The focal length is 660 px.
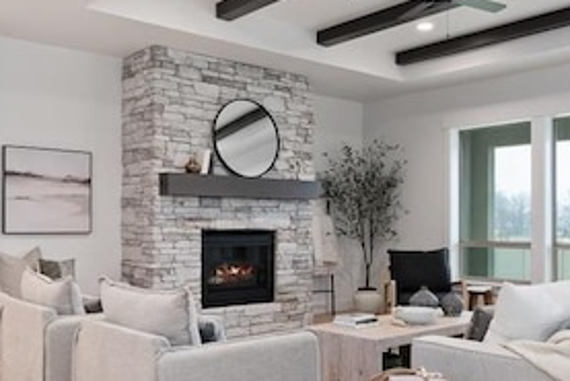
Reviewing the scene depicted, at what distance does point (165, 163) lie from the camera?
621 centimetres

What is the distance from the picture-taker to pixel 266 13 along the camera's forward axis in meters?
6.14

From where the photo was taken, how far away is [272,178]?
22.9 feet

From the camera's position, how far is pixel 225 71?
21.8ft

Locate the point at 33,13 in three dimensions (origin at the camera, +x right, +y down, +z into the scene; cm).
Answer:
(-196, -138, 535)

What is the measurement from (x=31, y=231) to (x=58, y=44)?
5.70 ft

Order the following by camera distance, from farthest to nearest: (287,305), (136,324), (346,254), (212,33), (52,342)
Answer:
(346,254) > (287,305) > (212,33) > (52,342) > (136,324)

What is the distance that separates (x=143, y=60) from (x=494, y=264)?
4393 millimetres

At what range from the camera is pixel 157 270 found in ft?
20.1

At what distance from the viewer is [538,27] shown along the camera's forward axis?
5.94 meters

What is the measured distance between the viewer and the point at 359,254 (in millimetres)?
8499

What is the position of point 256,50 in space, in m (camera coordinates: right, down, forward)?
(-0.26, -1.31, 6.27)

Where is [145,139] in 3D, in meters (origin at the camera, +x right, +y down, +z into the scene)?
(-1.30, -0.48, 6.30)

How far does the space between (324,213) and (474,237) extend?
1843 millimetres

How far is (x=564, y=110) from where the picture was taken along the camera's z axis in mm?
6510

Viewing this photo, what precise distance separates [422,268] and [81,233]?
3.36 metres

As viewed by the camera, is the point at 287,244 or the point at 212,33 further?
the point at 287,244

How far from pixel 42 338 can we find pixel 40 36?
3450 mm

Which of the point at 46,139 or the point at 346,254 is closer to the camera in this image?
the point at 46,139

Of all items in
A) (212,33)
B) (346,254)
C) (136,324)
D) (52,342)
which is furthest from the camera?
(346,254)

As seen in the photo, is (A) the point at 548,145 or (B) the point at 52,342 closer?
(B) the point at 52,342

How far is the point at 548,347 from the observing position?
2548mm

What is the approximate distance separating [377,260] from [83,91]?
13.6ft
